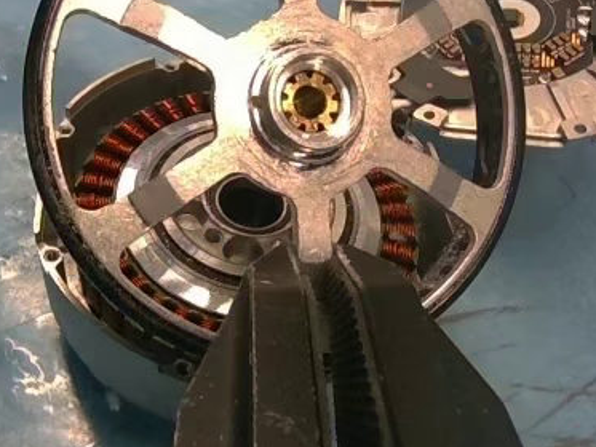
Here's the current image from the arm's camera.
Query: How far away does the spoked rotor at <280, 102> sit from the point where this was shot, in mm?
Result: Roughly 97 mm
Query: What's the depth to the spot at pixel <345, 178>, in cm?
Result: Roughly 10.1 cm
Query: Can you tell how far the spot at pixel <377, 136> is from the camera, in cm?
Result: Roughly 10.1 cm
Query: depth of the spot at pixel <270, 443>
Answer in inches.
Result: Roughly 2.4 in
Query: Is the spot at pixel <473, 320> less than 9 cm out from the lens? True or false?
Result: False
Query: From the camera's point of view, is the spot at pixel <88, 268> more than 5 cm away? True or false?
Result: True
